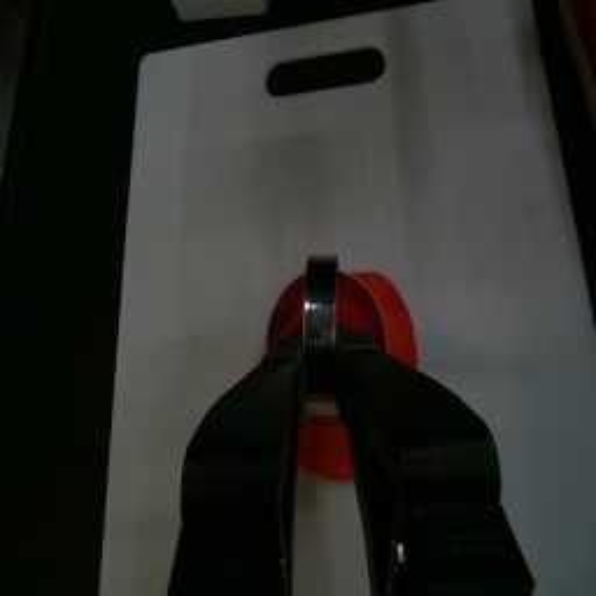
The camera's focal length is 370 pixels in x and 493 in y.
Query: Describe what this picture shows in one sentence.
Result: In a dimly lit scene, a black gripper holds a shiny metallic ring-like object next to red items over a white board with a handle slot.
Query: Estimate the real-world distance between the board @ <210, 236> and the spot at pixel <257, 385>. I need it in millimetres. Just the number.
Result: 148
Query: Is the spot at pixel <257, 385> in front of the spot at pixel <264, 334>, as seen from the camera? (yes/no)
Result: Yes.
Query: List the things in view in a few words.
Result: White board, black gripper, shiny ring-like object, red items
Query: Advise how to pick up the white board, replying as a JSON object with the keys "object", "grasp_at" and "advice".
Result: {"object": "white board", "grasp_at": "the edge beside the handle slot", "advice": "Clear the items off it first, then hook a finger through the slot and lift slowly."}
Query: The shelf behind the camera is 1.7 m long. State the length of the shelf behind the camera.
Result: The shelf behind the camera is 1.7 m long.
